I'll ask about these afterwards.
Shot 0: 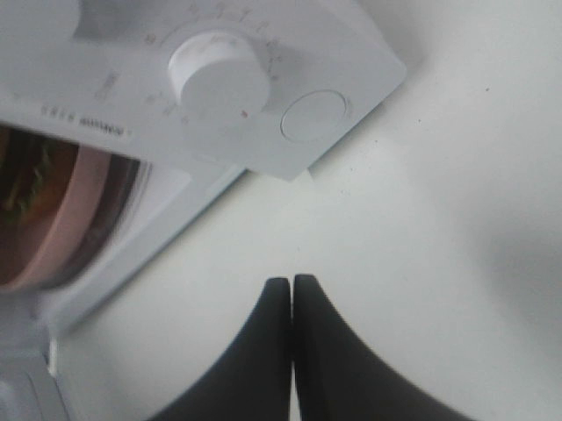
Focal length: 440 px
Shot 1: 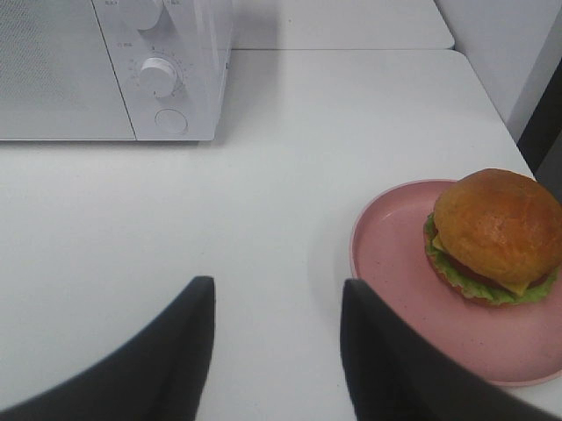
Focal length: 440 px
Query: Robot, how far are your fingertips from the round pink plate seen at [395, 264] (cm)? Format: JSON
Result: {"result_cm": 30.9}
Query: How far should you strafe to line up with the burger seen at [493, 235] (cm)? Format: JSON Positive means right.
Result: {"right_cm": 16.6}
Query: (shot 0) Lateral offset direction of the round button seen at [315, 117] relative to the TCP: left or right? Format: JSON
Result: {"result": "right"}
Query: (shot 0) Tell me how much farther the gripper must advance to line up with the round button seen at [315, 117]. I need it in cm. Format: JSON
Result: {"result_cm": 12.2}
